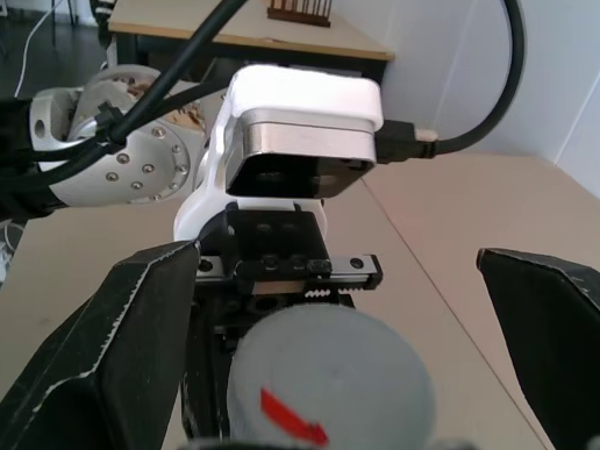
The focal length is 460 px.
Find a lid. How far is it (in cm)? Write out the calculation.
Pixel: (329, 393)
Edge pixels: (236, 351), (430, 432)
Span in pixels = √((430 - 236)² + (432 - 351)²) = 210 px
Physical span ≈ 4.9 cm
Depth = focal length · physical span / span in pixels = 460 · 4.9 / 210 = 10.7 cm
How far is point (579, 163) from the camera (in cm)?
79.5
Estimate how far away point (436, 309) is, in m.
0.452
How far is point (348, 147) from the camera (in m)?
0.133
